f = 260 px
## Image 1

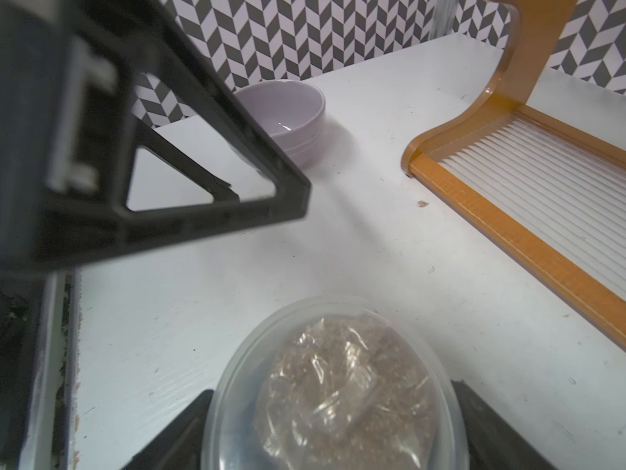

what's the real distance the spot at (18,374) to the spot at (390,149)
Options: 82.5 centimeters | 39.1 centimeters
39.1 centimeters
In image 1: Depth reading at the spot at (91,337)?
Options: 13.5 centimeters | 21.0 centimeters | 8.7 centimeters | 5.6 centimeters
21.0 centimeters
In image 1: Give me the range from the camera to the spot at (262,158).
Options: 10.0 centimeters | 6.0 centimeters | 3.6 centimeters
10.0 centimeters
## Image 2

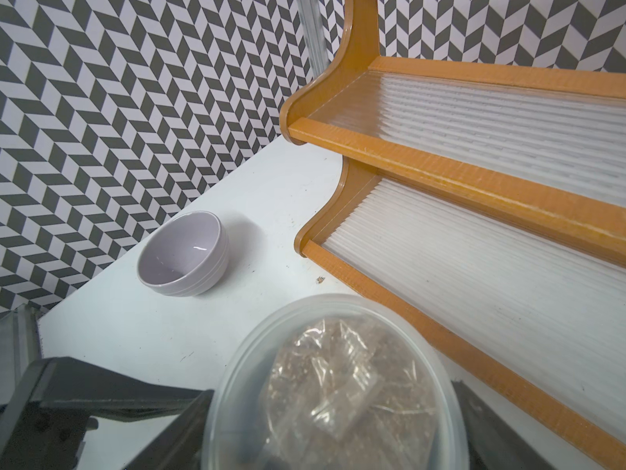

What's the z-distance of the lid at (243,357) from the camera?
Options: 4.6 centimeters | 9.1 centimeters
9.1 centimeters
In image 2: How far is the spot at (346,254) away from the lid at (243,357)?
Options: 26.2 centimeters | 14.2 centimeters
26.2 centimeters
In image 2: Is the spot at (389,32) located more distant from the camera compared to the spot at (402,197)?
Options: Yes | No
Yes
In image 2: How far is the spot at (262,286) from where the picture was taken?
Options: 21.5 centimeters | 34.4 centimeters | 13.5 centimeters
34.4 centimeters
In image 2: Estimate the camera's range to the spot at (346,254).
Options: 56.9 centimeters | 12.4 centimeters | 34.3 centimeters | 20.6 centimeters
34.3 centimeters
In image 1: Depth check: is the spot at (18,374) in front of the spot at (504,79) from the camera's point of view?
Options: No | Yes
Yes
